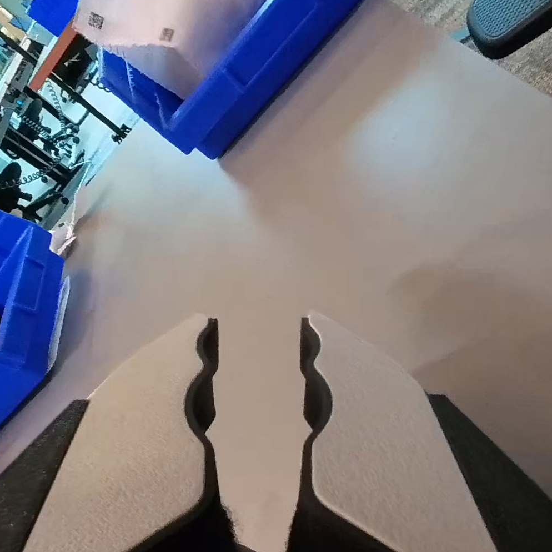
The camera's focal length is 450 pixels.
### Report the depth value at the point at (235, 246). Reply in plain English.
About 0.313 metres from the camera.

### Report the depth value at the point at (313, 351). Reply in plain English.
About 0.112 metres from the camera.

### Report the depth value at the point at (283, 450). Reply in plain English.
About 0.191 metres from the camera.

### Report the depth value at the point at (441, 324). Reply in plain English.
About 0.177 metres from the camera.

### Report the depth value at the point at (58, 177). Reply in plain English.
About 4.124 metres from the camera.

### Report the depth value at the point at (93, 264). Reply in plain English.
About 0.497 metres from the camera.

